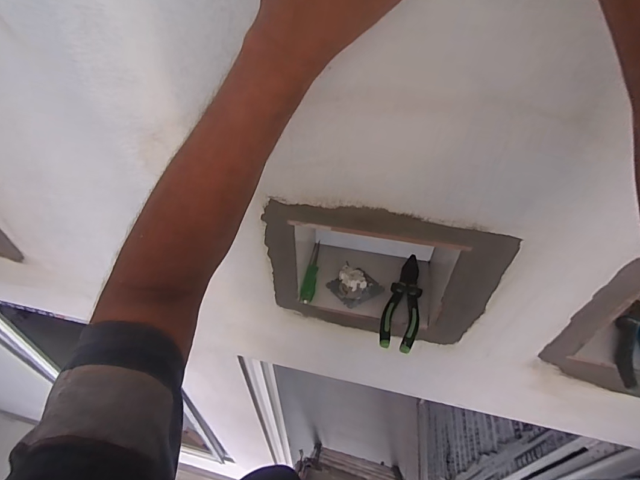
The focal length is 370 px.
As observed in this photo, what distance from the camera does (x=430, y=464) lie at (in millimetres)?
2357

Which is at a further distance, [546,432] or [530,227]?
[546,432]

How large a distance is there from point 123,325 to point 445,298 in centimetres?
39.5

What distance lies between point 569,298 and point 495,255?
115 millimetres

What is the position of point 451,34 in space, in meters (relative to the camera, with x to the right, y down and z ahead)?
(0.099, -0.155, 0.289)

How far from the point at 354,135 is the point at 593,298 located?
34.1 centimetres

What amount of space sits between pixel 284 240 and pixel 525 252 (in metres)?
0.28

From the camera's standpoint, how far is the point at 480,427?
1.59 metres

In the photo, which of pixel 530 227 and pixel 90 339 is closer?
pixel 90 339

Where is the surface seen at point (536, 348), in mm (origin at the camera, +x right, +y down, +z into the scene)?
(308, 155, 541)

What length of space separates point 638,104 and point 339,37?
0.535 ft

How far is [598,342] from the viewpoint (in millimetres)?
506

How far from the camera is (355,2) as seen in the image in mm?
223

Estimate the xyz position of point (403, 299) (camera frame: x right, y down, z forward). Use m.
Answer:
(0.132, 0.095, 0.591)

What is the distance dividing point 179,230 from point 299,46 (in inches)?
5.89

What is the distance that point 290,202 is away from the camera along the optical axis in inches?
17.34

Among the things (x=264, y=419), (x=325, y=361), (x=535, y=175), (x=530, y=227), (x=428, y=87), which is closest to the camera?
(x=428, y=87)

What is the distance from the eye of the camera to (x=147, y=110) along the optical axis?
0.38 m

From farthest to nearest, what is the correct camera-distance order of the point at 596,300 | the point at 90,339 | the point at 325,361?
1. the point at 325,361
2. the point at 596,300
3. the point at 90,339

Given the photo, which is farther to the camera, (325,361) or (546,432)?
(546,432)

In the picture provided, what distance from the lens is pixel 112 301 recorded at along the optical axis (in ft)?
0.92

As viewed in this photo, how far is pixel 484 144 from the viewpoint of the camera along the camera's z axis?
0.34 m

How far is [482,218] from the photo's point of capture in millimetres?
400
